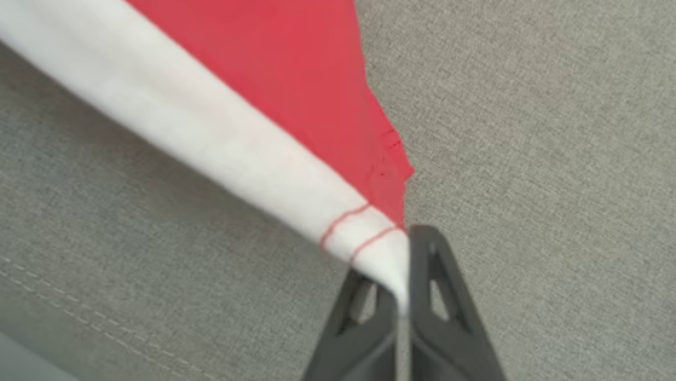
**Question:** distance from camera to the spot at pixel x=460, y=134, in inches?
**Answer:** 10.2 in, roughly.

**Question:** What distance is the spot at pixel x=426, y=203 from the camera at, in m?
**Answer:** Approximately 0.252 m.

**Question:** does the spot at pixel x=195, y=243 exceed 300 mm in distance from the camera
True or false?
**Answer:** False.

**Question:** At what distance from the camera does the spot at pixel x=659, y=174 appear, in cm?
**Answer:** Roughly 26.9 cm from the viewpoint.

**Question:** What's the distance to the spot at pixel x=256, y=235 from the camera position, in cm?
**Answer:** Depth: 24.5 cm.

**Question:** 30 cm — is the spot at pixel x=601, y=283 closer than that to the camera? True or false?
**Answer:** True.

